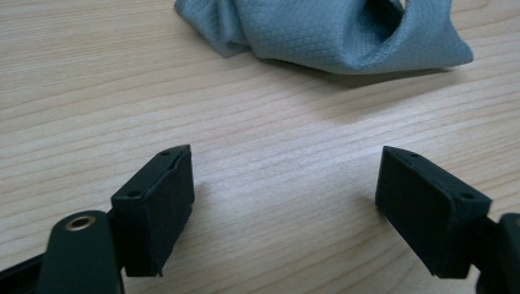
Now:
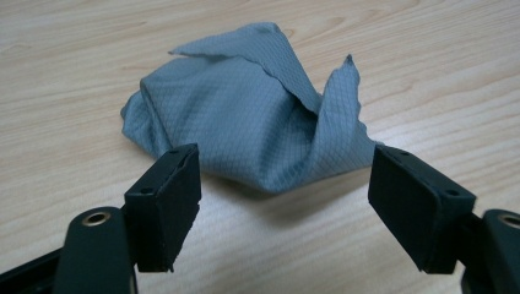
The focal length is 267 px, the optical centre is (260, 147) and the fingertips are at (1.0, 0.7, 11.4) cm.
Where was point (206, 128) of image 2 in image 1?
[282, 2]
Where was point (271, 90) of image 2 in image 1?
out of view
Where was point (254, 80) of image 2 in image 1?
out of view
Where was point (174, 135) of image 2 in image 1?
[246, 8]
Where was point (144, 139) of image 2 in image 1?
[206, 20]
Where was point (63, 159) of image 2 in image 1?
[115, 44]
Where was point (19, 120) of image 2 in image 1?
[66, 6]
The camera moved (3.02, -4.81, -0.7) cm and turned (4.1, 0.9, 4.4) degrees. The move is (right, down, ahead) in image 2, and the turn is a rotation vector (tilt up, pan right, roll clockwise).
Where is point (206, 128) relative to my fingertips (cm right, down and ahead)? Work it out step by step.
In image 1: (282, 2)
Lens distortion: small
Without the rotation = (282, 2) rotated by (-4.1, -0.9, -4.4) degrees = (267, 25)
Shift in y = 25 - 128 = -103 px
Pixels from centre = 25 - 147 = -122 px
Depth = (focal length × move down - pixels from centre × move ahead) / shift = (267 × (-4.81) - (-122) × (-0.7)) / (-103) = (-1284.27 - 85.4) / (-103) = -1369.67 / (-103) = 13.3 cm
Right of the camera = (x - centre x) × depth / focal length = (206 - 260) × 13.3 / 267 = -2.7 cm
Down from the camera = (y - centre y) × depth / focal length = (128 - 147) × 13.3 / 267 = -0.9 cm
Offset = (right, down, depth) - fingertips = (-2.7, -0.9, 13.3) - (1.0, 0.7, 11.4) = (-3.7, -1.6, 1.9) cm
Between the fingers? no
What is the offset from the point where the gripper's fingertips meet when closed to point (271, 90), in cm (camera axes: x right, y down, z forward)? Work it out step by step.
In image 1: out of view, so can't triangulate
Estimated depth ≈ 14.1 cm
Right of the camera = (x - centre x) × depth / focal length = (271 - 260) × 14.1 / 267 = 0.6 cm
Down from the camera = (y - centre y) × depth / focal length = (90 - 147) × 14.1 / 267 = -3.0 cm
Offset = (right, down, depth) - fingertips = (0.6, -3.0, 14.1) - (1.0, 0.7, 11.4) = (-0.4, -3.7, 2.7) cm
Between the fingers? no
